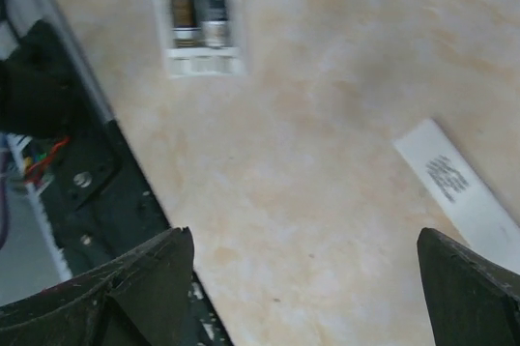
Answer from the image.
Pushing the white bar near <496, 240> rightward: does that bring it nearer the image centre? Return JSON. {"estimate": "no"}
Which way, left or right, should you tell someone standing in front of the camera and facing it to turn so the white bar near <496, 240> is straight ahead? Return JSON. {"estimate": "left"}
